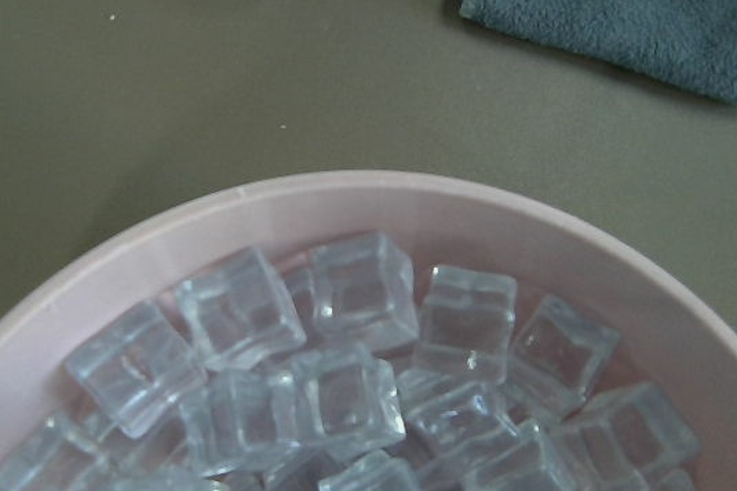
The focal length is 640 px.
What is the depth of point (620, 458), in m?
0.16
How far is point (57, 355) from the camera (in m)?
0.14
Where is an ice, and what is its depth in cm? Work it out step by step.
Position in the image: (137, 364)
Edges: (96, 402), (177, 333)
Size in pixels = √((177 - 96)² + (402 - 333)²) = 106 px
True size ≈ 2.5 cm
Depth = focal length · true size / size in pixels = 640 · 2.5 / 106 = 15.1 cm
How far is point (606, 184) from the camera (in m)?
0.24
